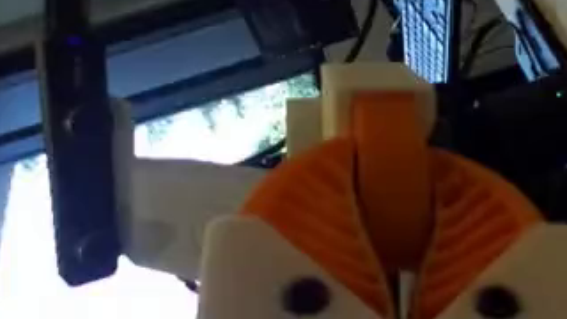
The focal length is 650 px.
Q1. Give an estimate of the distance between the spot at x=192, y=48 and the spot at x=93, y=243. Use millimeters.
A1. 3553

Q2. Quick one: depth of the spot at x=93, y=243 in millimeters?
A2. 349

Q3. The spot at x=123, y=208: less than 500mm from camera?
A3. yes

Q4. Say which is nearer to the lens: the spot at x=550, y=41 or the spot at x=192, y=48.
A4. spot at x=550, y=41

